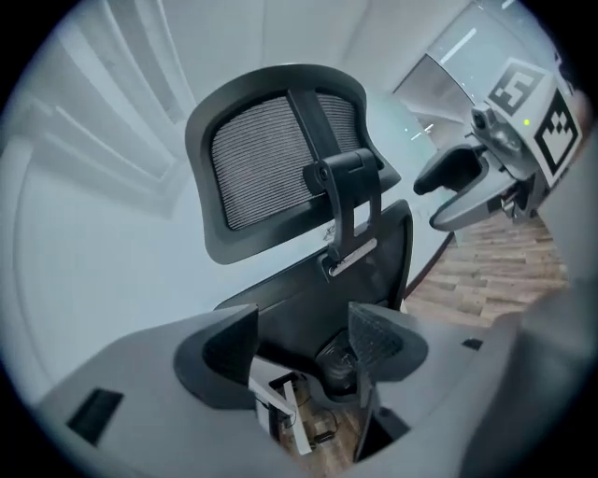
How far does the camera sit from point 428,230? (in cm) Format: JSON -> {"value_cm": 121.8}
what depth is point 422,240 at
(in cm) Format: JSON -> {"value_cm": 117.8}
What's the distance from my viewpoint to point 181,288? (in cm) Format: JSON -> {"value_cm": 65.3}
Report the depth value at point 234,144. (in cm) Format: JSON -> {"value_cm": 13.4}
is point 215,252 more distant from the lens than point 405,178
Format: JSON -> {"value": false}
